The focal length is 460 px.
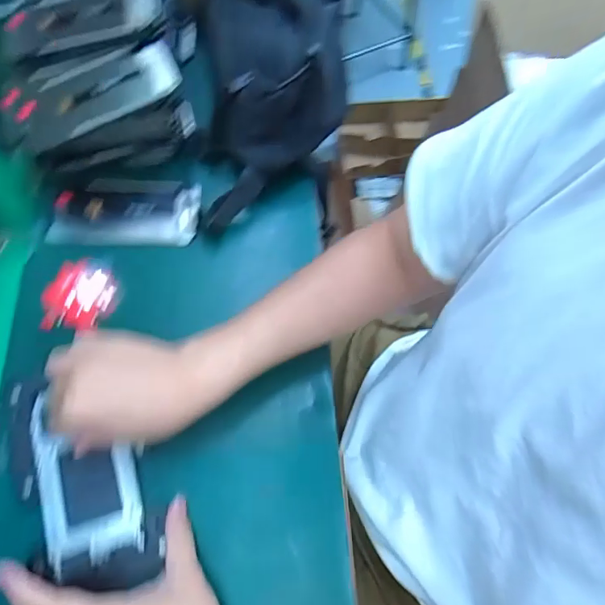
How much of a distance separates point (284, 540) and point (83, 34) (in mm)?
512

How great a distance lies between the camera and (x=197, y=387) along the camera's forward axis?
1.182 ft

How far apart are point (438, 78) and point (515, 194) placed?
5.842 feet

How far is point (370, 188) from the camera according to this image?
1294mm

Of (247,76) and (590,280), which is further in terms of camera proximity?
(247,76)

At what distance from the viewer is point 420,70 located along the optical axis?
1.795 meters

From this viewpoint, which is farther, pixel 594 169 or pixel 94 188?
pixel 94 188

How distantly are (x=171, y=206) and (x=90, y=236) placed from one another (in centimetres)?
9.1

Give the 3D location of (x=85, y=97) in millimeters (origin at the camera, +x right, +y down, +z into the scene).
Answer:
(-215, -203, 455)

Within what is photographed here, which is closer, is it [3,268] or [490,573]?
[490,573]

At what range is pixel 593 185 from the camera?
0.748 ft

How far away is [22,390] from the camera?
1.383ft

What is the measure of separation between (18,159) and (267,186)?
0.806 ft

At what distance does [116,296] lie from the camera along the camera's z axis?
46.4 centimetres

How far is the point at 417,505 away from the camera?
1.259ft

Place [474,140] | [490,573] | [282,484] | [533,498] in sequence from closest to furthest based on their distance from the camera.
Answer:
[533,498]
[490,573]
[474,140]
[282,484]

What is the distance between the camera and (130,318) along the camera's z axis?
45.6cm

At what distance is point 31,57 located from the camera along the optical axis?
46.6cm

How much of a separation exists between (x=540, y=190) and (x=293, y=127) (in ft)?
0.977

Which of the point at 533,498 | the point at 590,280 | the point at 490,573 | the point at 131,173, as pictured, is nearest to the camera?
the point at 590,280

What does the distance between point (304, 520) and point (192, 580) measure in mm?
100

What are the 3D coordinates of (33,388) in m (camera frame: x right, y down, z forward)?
(-0.248, 0.079, 0.423)

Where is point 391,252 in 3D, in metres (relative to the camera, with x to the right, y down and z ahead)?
(0.078, -0.044, 0.407)
